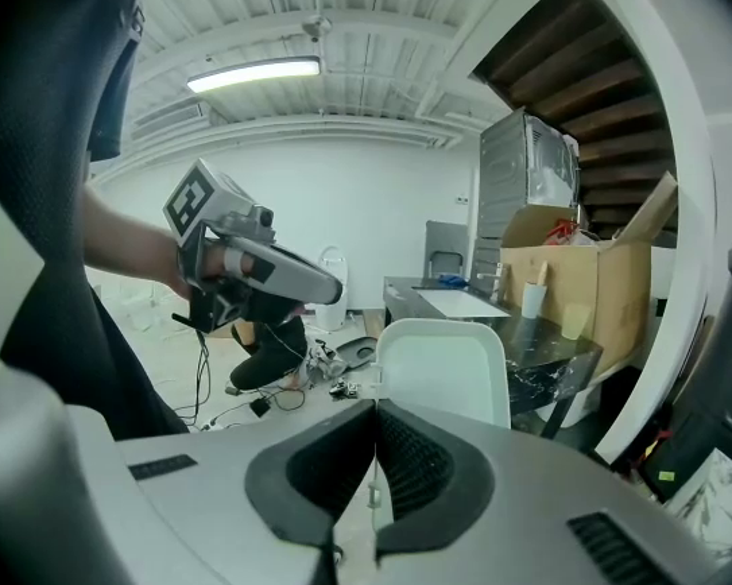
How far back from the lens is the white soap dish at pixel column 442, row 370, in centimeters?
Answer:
Looks like 11.2 cm.
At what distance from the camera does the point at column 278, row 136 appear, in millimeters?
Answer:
It's 2265 mm away.
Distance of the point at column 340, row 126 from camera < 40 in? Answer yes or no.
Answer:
No.
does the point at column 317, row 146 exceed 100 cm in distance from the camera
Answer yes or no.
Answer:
Yes.
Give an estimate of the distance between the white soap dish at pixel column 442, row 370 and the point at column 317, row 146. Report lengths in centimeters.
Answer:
It's about 319.9 cm.
